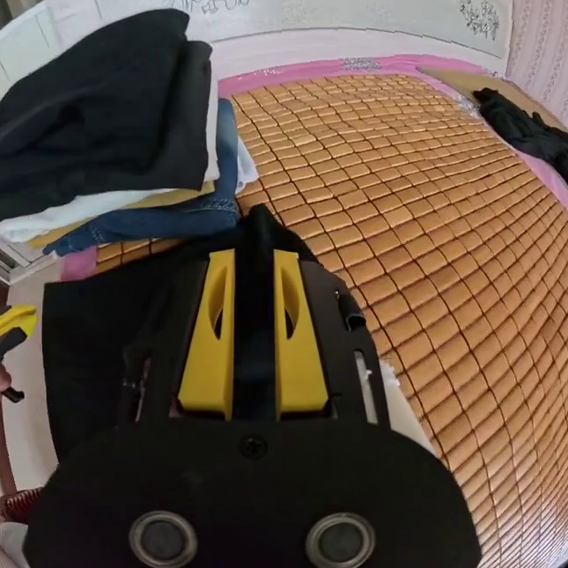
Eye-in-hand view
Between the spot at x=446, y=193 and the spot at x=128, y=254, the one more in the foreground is the spot at x=128, y=254.
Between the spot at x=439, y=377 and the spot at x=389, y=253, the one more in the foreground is the spot at x=439, y=377.
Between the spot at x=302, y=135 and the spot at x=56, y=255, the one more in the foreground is the spot at x=56, y=255.
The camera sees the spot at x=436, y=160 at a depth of 33 centimeters.
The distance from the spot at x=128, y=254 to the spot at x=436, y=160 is 47 centimeters.
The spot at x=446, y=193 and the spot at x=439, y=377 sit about 25 centimeters from each other.
